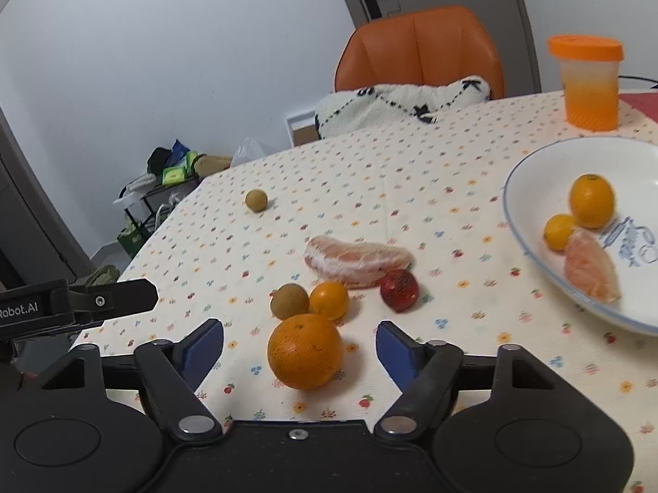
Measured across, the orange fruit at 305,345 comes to 40 millimeters.
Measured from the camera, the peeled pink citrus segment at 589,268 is 122 millimeters away.
